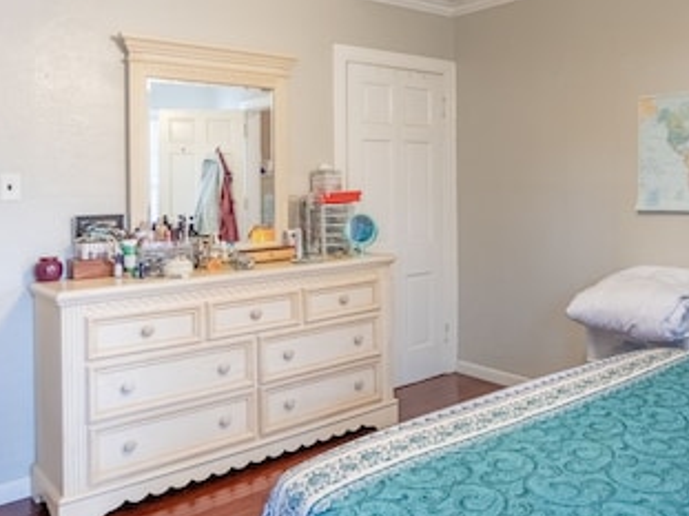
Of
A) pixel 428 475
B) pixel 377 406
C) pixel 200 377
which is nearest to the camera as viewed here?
pixel 428 475

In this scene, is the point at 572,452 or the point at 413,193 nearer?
the point at 572,452

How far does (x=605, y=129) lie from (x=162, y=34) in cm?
227

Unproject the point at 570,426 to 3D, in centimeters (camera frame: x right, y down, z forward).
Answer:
(55, 41, 163)

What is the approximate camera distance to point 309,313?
3.42 m

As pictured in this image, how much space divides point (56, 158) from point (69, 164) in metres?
0.06

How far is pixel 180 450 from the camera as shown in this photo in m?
3.15

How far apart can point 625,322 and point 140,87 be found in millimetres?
2457

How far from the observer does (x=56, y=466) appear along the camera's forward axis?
303 cm

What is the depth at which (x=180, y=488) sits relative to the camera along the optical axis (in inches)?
127

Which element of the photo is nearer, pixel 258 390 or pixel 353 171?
pixel 258 390

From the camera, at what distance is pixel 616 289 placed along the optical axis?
309cm

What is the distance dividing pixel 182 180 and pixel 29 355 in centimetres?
98

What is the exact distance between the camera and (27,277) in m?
3.21

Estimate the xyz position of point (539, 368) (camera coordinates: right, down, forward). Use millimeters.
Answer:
(1162, 657, 3994)

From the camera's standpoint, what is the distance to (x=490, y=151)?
13.6ft

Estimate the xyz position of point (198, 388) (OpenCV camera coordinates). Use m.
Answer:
(-0.59, 0.54, 3.15)

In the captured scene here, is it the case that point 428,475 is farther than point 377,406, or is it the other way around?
point 377,406

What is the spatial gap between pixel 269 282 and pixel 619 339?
5.50 feet

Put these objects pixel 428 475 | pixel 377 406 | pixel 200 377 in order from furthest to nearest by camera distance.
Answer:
pixel 377 406, pixel 200 377, pixel 428 475

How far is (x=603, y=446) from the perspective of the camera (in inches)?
58.8

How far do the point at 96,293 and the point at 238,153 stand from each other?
110 cm

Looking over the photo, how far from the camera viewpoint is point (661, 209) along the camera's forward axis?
3.18m
